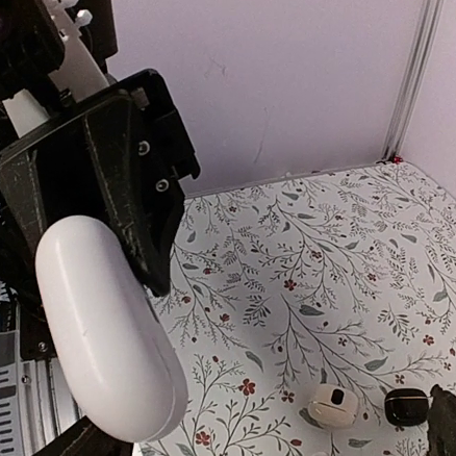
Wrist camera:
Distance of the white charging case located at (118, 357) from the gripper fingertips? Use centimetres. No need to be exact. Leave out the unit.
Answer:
5
